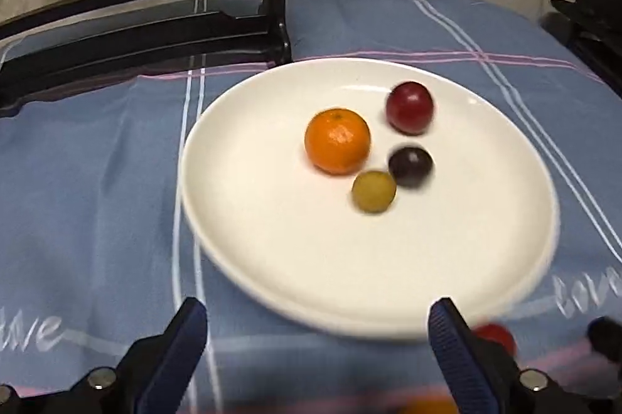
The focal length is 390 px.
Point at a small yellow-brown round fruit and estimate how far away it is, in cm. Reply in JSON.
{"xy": [373, 190], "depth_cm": 24.0}
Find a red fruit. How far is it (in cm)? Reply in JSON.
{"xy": [408, 105], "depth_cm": 28.3}
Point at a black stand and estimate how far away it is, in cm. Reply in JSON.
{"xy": [59, 71], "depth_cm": 30.7}
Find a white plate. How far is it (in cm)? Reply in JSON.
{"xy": [474, 238], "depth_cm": 23.9}
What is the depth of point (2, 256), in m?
0.204
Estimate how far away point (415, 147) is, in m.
0.257
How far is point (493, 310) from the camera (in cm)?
17.1
